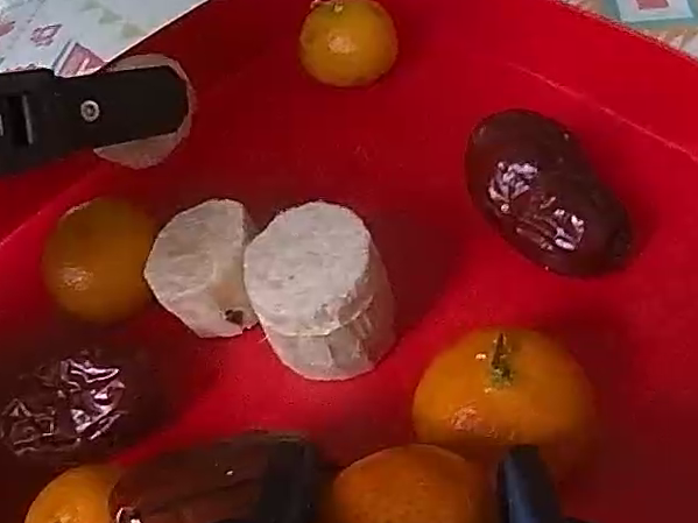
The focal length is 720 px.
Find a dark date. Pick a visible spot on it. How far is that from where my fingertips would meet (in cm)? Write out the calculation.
Where the fingertips would meet: pixel (405, 474), depth: about 12.9 cm
Dark date: pixel (536, 185), depth: about 16.9 cm
Forward = object depth - fingertip depth = 16.9 - 12.9 = 4.0 cm
Right of the fingertips: about 3.2 cm
Down from the fingertips: about -5.9 cm
Total distance = sqrt(forward^2 + right^2 + down^2) = sqrt(4.0^2 + 3.2^2 + (-5.9)^2) = 7.8 cm
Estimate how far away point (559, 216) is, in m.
0.166
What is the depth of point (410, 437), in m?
0.159
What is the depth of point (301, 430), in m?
0.165
